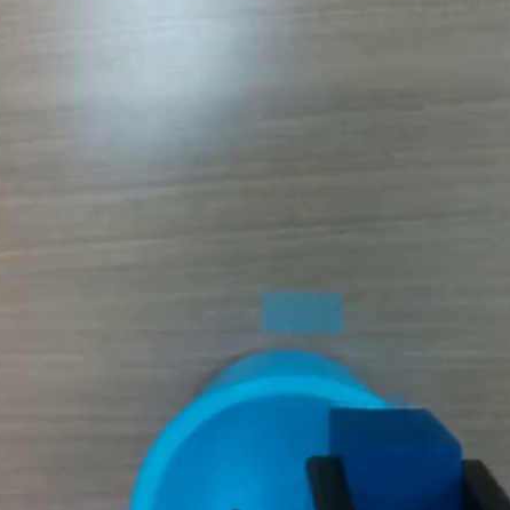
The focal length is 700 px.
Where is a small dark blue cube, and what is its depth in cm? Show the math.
Pixel: (391, 462)
Edge pixels: (344, 469), (462, 469)
Apparent size = 462 − 344 = 118 px
Physical size ≈ 2.5 cm
Depth = focal length × physical size ÷ apparent size = 700 × 2.5 ÷ 118 = 14.8 cm
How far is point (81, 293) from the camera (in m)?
0.288
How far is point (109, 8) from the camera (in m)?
0.276
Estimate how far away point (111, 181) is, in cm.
28.3
